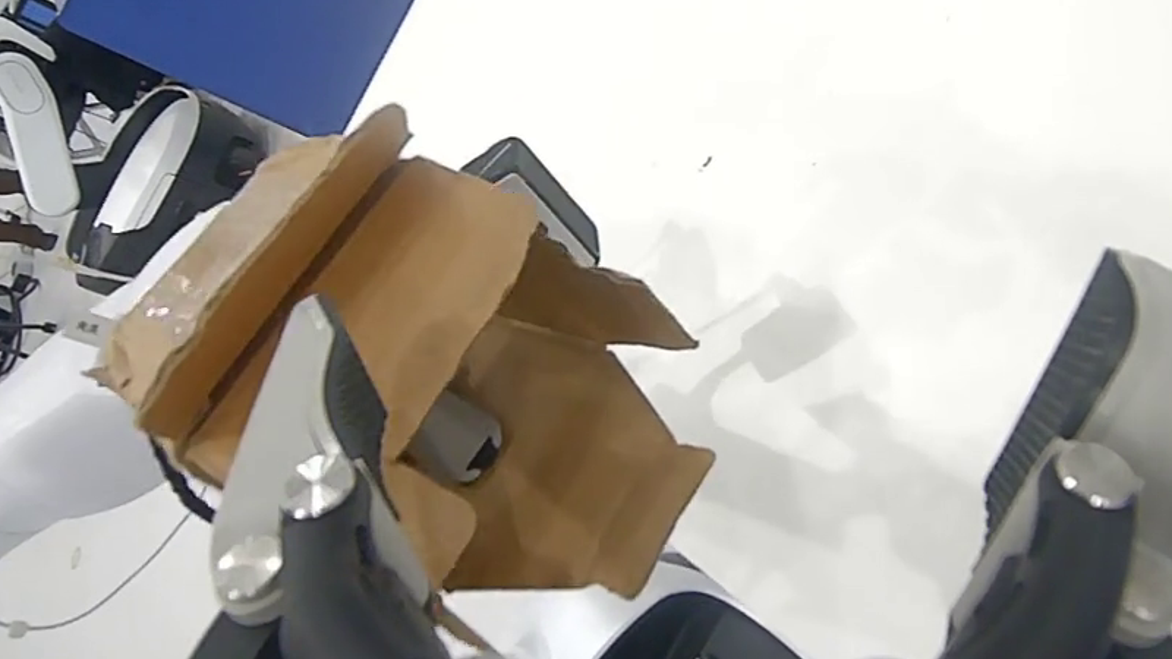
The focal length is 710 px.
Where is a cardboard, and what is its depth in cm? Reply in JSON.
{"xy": [441, 273], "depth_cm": 14.8}
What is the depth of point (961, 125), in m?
0.376
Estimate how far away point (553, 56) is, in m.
0.590
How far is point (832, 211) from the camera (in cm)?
40.1
